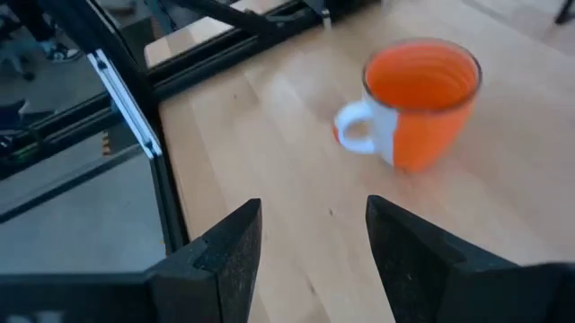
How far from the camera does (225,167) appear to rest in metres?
0.35

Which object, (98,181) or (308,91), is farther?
(98,181)

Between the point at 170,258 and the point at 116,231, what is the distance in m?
1.55

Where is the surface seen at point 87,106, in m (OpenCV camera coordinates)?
(-0.317, -0.089, 0.457)

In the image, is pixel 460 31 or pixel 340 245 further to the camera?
pixel 460 31

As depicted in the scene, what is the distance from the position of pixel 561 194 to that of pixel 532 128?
74 millimetres

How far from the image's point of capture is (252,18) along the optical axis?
0.42 meters

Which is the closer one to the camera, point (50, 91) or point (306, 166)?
point (306, 166)

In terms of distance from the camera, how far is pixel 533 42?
0.35 m

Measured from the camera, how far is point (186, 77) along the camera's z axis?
0.45m

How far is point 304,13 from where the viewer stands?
45.7 cm

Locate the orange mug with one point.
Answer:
[421, 103]

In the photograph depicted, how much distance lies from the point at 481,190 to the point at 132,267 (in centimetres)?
135.0

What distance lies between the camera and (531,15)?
37.9 cm

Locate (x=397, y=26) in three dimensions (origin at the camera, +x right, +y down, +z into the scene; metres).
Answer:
(0.162, -0.202, 0.429)

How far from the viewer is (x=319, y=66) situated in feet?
1.37

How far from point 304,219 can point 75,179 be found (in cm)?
179.9

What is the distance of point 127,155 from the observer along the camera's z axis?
64.63 inches
